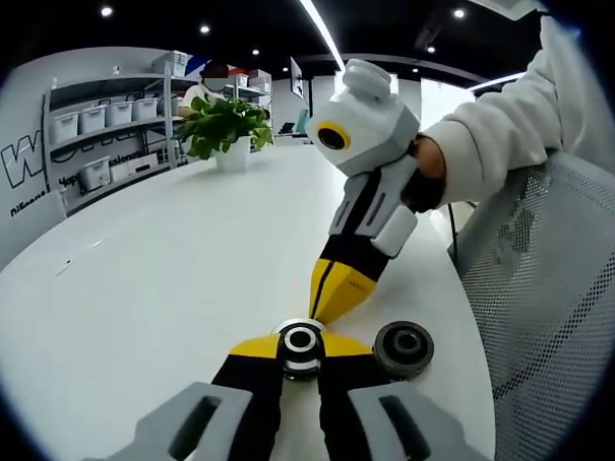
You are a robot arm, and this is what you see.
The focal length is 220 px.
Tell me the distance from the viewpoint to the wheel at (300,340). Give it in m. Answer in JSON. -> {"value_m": 0.125}
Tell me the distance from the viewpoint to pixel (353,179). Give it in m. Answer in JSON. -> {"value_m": 0.196}
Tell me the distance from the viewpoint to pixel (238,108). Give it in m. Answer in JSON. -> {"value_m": 0.663}
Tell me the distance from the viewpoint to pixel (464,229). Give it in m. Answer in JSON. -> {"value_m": 0.235}
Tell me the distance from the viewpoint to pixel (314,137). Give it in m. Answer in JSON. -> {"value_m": 0.164}
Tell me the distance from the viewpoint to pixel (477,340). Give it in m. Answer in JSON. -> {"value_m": 0.119}
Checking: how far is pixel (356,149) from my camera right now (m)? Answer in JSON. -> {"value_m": 0.153}
